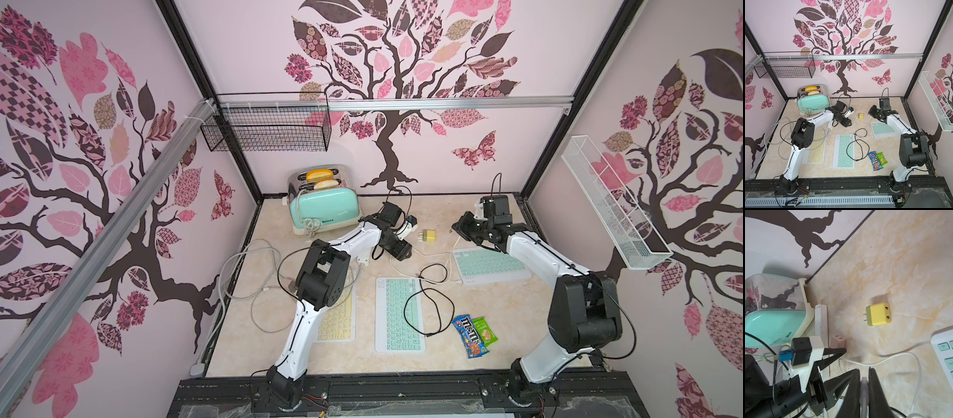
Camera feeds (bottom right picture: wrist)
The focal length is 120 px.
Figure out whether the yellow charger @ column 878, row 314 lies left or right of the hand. Right.
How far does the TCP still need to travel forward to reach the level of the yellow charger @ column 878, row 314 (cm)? 15.2 centimeters.
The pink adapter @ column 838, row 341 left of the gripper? Yep.
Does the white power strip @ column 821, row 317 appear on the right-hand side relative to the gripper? Nope.
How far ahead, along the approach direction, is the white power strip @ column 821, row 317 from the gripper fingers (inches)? 10.5 inches.
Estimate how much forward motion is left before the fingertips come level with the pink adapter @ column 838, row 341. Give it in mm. 195 millimeters.
